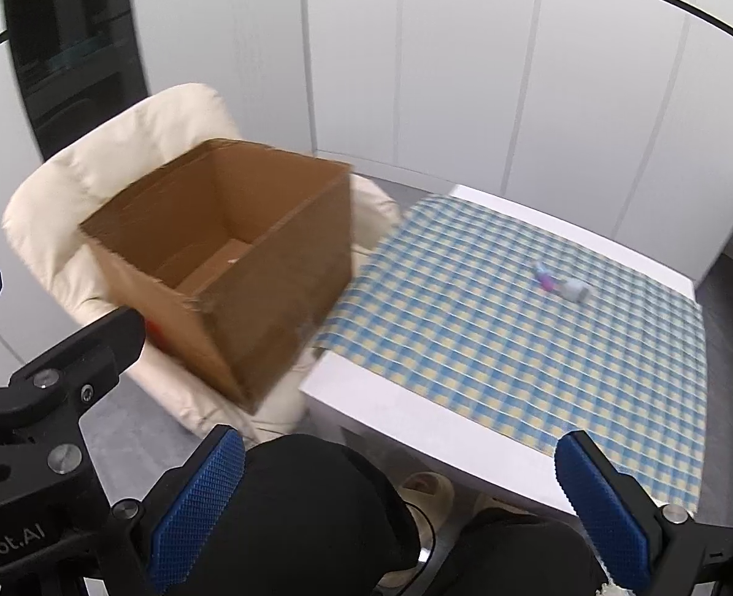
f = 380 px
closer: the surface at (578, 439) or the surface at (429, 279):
surface at (578, 439)
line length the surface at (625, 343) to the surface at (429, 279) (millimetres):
328
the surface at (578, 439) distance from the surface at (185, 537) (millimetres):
109
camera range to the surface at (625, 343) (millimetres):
479
